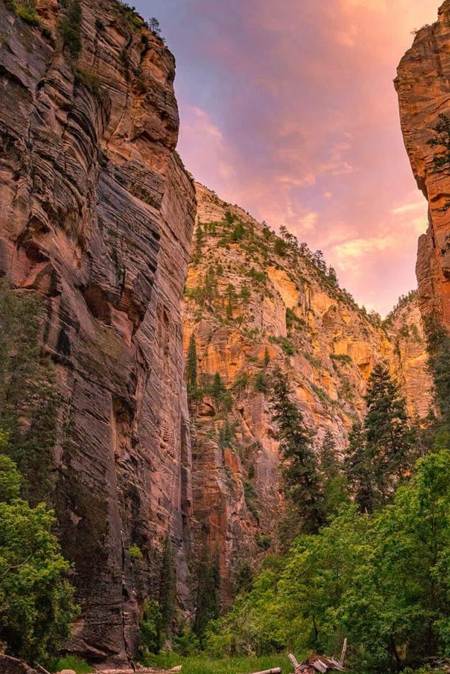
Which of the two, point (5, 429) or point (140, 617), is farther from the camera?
point (140, 617)

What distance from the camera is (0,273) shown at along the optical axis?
38.1m

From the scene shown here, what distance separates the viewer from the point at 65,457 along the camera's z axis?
39.5m

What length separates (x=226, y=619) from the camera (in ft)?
151

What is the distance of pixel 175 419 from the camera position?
223ft

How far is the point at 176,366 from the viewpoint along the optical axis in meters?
70.9

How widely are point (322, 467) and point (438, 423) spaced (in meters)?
18.6

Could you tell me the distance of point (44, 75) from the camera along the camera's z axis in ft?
160

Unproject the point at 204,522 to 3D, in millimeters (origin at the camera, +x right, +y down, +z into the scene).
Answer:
(-2262, 23108, 81476)

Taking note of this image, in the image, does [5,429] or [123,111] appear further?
[123,111]

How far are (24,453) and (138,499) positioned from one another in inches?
726

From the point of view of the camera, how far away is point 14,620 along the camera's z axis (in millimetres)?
24769

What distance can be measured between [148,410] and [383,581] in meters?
42.7

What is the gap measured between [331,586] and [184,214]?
57.6 meters

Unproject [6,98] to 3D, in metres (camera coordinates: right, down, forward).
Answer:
(-15.22, -16.92, 43.45)

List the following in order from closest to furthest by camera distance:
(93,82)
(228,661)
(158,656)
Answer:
(228,661), (158,656), (93,82)

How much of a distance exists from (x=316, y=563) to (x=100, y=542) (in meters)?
19.8

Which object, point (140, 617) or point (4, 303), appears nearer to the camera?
point (4, 303)

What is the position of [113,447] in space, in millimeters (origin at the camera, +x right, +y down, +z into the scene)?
(-7908, 7770, 46867)

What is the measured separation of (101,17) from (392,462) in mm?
53338

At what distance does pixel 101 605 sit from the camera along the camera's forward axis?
130 feet

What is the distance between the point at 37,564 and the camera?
25783 millimetres

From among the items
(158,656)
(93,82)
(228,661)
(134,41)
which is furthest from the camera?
(134,41)
